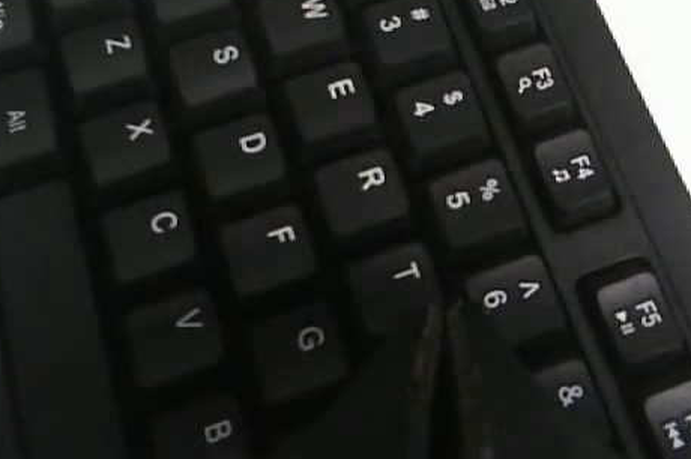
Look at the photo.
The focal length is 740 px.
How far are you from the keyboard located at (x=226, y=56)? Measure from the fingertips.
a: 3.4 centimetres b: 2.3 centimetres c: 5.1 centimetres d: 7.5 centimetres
d
